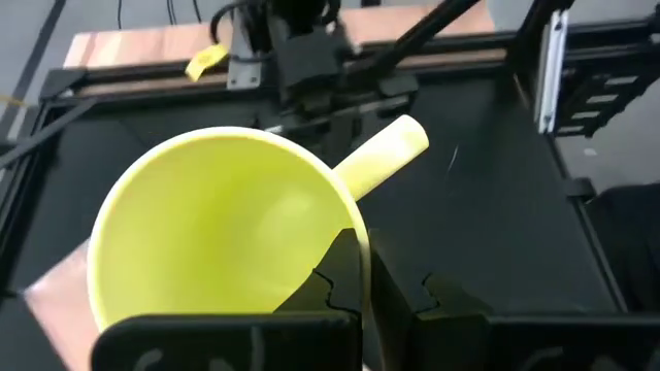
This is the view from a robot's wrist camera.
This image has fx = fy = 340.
What depth does the camera see the spot at (74, 264) at?
=> 368 mm.
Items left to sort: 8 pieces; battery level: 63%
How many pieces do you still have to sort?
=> I still have 8 pieces to sort.
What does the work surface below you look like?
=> It is a dark, nearly black flat surface with a black frame around its edges.
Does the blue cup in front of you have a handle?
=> The cup does have a handle, but it is yellow, not blue.
Work out how far the yellow cup at (223, 227) is from the camera's viewpoint.
=> 140 mm.
Which of the spot at (147, 211) and the spot at (565, 255) is at the front, depth-wise?
=> The spot at (147, 211).
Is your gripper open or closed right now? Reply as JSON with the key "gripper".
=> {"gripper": "closed"}
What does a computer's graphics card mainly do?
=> It mainly processes and renders images so they can be shown on a screen.
